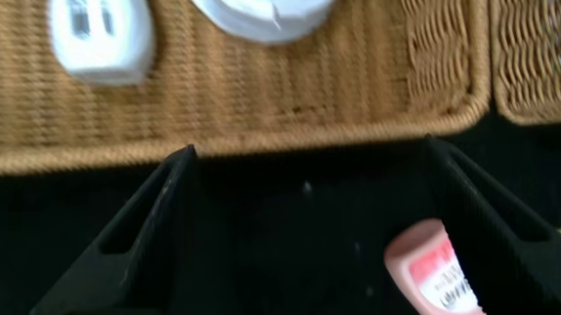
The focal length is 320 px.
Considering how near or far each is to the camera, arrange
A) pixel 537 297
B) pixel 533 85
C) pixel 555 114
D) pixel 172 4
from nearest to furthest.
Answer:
pixel 537 297, pixel 172 4, pixel 533 85, pixel 555 114

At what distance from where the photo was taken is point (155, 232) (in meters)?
0.08

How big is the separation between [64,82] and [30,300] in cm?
12.9

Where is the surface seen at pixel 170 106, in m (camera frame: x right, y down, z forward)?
(-0.067, -0.031, 0.194)

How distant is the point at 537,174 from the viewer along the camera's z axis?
259 millimetres

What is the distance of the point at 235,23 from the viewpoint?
0.20 metres

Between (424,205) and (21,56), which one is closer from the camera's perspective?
(21,56)

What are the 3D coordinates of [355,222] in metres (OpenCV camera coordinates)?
(0.054, 0.047, 0.225)

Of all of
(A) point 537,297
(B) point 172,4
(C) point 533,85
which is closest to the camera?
(A) point 537,297

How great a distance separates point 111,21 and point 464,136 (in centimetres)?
25.0

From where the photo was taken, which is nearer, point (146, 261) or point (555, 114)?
point (146, 261)

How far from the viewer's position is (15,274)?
181mm

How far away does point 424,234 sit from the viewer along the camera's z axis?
216mm

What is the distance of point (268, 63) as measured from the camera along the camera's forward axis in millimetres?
208

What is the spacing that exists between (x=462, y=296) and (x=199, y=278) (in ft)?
0.58

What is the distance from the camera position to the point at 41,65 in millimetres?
180

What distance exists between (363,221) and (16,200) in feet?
0.72

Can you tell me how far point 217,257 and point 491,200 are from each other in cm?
16.3

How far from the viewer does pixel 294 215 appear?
0.22 metres

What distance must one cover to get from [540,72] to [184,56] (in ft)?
0.79

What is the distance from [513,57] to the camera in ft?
0.77

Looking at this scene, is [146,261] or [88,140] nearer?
[146,261]

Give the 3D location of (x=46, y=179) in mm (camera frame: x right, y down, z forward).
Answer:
(-138, 13, 186)
